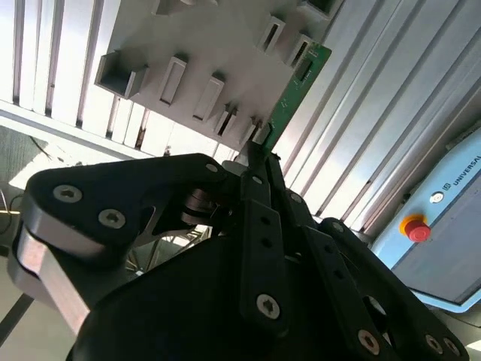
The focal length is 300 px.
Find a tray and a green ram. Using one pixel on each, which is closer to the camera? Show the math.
Tray: pixel (219, 45), depth ~ 33.0 cm
Green ram: pixel (300, 84), depth ~ 15.8 cm
Depths: 15.8 < 33.0
Answer: green ram
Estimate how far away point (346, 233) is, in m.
0.123
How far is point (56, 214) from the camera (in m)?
0.068
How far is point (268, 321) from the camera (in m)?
0.062
